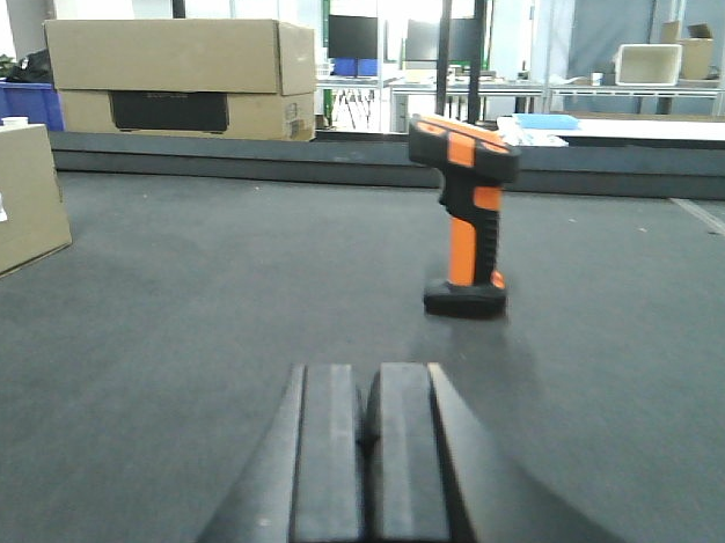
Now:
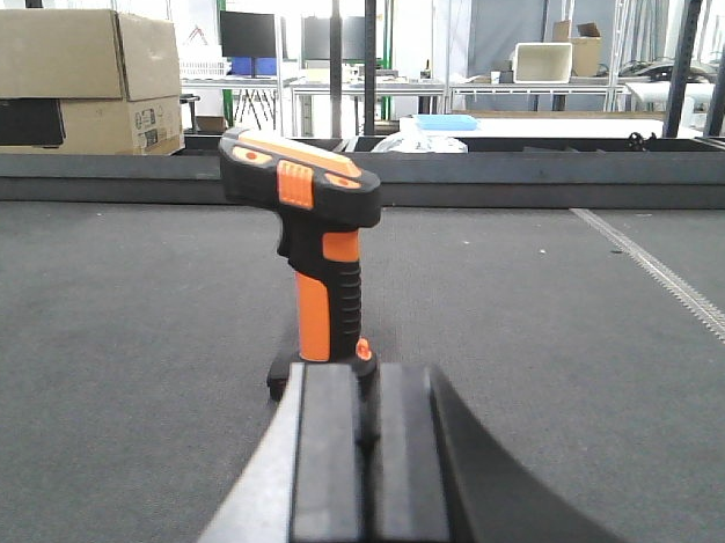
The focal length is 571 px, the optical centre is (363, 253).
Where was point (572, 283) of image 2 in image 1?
[669, 253]
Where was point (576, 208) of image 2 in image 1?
[676, 198]
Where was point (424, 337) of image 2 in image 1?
[539, 283]
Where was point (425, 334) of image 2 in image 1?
[540, 281]
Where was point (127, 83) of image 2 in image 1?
[282, 81]
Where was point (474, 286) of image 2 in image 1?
[580, 252]
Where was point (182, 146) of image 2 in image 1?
[313, 136]
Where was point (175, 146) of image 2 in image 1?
[309, 136]
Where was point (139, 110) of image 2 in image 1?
[288, 103]
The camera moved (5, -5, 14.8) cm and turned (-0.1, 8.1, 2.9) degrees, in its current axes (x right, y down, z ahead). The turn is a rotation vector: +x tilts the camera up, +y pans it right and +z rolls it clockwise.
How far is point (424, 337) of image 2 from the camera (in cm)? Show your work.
In image 1: (539, 283)
Lens distortion: small
With the camera's turn undone = (539, 283) rotated by (0.1, -8.1, -2.9) degrees = (455, 274)
Disparity in y = 274 - 337 = -63 px
Pixels from centre = 274 - 253 = 21 px
Depth = (focal length * move down - pixels from centre * move ahead) / disparity = (571 * (-5) - 21 * 14.8) / (-63) = (-2855 - 310.8) / (-63) = -3165.8 / (-63) = 50.3 cm
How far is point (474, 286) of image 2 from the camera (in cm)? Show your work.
In image 1: (580, 252)
Lens distortion: small
With the camera's turn undone = (580, 252) rotated by (0.1, -8.1, -2.9) degrees = (491, 243)
Disparity in y = 243 - 286 = -43 px
Pixels from centre = 243 - 253 = -10 px
Depth = (focal length * move down - pixels from centre * move ahead) / disparity = (571 * (-5) - (-10) * 14.8) / (-43) = (-2855 - (-148)) / (-43) = -2707 / (-43) = 63.0 cm
